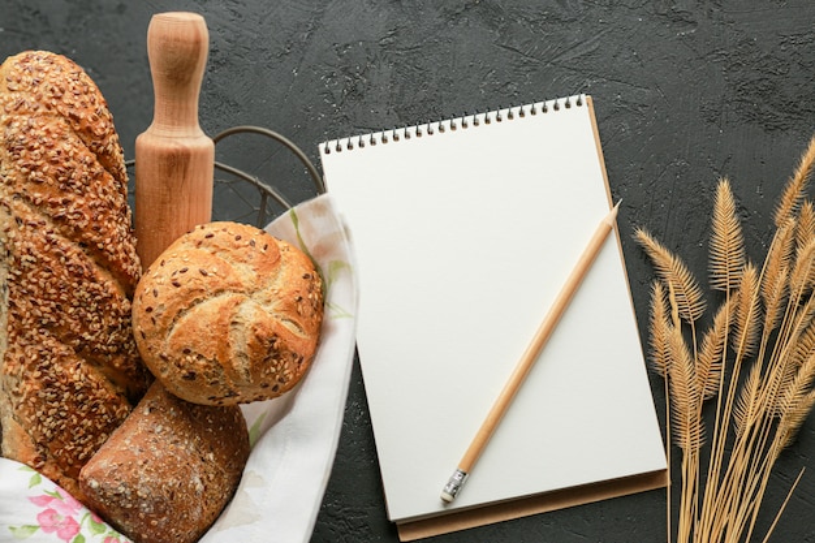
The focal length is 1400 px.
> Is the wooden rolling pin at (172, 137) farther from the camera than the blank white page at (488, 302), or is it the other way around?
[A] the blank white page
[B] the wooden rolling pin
[A]
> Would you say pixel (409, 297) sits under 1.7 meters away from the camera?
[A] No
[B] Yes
[B]
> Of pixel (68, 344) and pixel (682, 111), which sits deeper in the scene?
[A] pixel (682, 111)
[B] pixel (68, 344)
[A]
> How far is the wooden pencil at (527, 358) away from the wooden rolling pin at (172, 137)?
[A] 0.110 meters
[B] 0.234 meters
[B]
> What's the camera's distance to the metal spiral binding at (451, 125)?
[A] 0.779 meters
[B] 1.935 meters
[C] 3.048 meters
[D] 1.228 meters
[A]
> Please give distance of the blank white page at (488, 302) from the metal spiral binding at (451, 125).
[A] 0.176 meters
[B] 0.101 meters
[B]
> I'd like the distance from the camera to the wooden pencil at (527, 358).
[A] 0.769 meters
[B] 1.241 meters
[A]
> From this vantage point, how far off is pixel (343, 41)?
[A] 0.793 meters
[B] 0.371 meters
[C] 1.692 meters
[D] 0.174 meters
[A]
